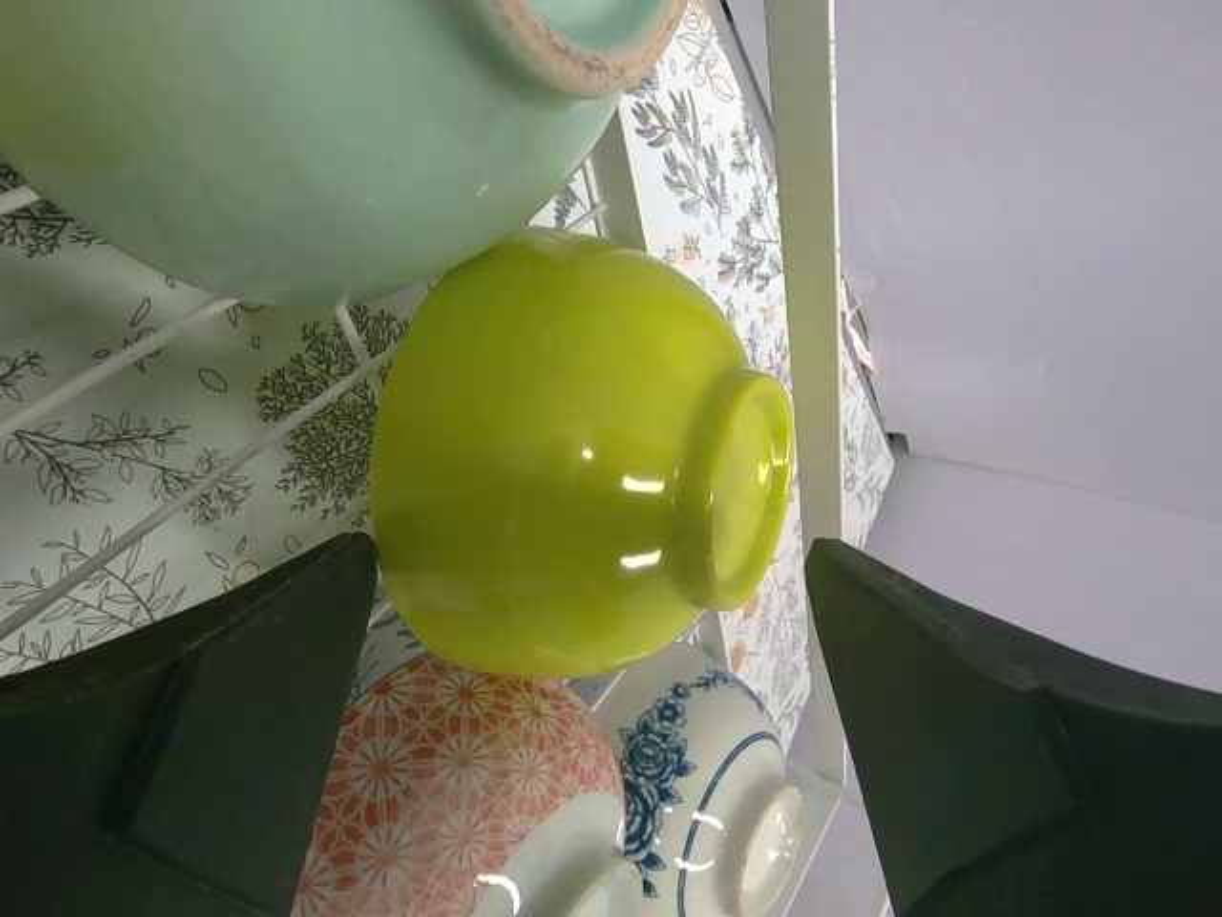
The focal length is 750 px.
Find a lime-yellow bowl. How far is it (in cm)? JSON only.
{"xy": [583, 447], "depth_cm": 13.1}
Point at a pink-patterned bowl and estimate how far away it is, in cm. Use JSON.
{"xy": [472, 797], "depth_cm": 16.0}
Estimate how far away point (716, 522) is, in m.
0.141
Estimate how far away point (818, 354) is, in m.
0.195
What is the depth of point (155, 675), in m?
0.080
